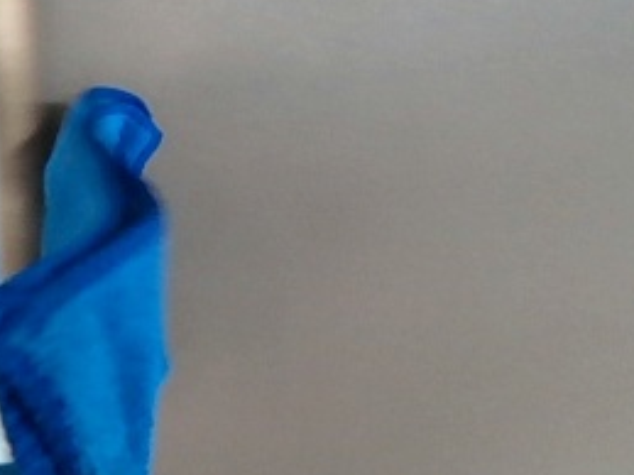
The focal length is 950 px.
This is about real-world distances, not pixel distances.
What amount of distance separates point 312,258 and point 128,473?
0.331 meters

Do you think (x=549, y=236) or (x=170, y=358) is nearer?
(x=170, y=358)

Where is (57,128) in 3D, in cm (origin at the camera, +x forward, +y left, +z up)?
(39.5, 11.1, 4.7)

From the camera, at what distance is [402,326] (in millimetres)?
519

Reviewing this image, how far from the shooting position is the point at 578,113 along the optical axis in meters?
0.557

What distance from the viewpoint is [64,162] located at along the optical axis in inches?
14.42

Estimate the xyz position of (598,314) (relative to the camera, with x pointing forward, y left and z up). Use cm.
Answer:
(59.6, -16.5, -4.7)

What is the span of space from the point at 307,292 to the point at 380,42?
128 mm

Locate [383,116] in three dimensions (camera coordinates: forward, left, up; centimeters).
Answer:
(48.8, -3.1, 6.0)

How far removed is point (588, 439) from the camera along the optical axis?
24.09 inches

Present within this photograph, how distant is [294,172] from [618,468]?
0.315 meters

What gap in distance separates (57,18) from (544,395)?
36.1 centimetres

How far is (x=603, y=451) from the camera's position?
62.2cm

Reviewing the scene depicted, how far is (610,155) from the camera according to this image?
575mm

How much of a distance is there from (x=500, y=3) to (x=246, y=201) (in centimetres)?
17.3

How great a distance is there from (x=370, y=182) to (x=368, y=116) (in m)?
0.033

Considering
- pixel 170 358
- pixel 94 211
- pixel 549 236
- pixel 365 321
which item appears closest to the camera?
pixel 94 211

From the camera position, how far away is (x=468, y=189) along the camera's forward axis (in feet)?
1.725

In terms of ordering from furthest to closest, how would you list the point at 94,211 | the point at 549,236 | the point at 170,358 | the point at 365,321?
the point at 549,236 → the point at 365,321 → the point at 170,358 → the point at 94,211

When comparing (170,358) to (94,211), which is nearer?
(94,211)

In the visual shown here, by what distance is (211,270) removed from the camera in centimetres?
45.2

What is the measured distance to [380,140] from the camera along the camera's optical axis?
1.609ft
